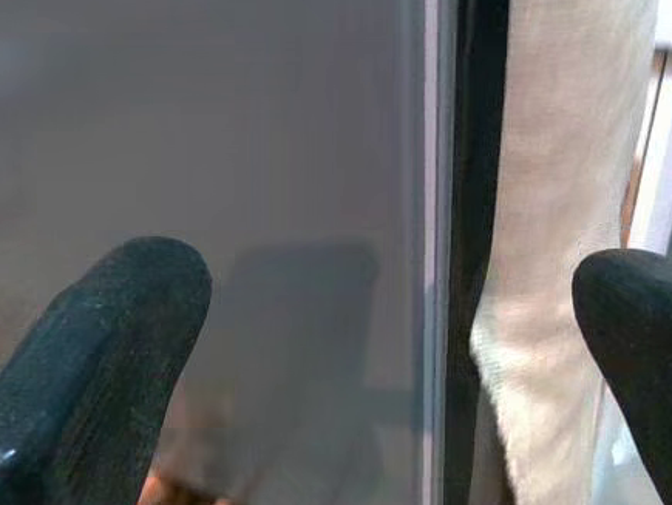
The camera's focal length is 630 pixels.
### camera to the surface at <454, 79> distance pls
Around 147 millimeters.

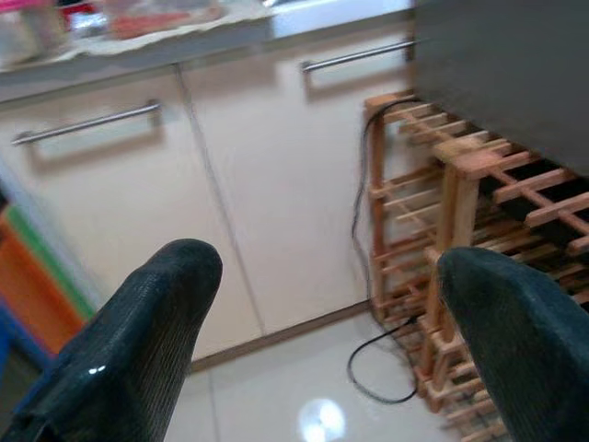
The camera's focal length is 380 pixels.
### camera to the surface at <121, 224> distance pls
Around 665 millimeters.

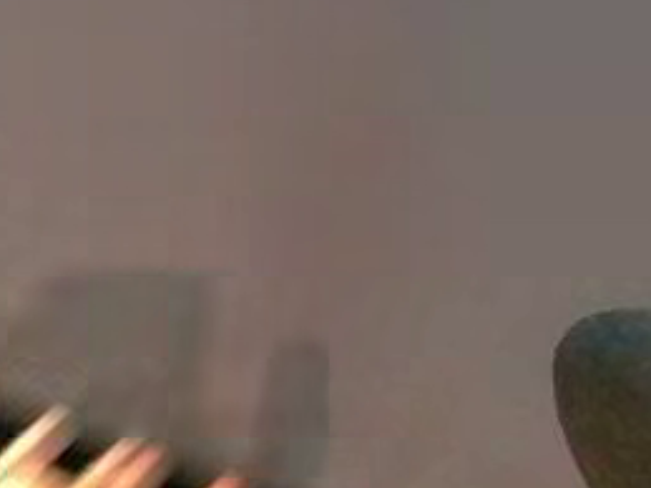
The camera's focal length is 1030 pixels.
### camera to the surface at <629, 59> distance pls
Around 193 millimeters.

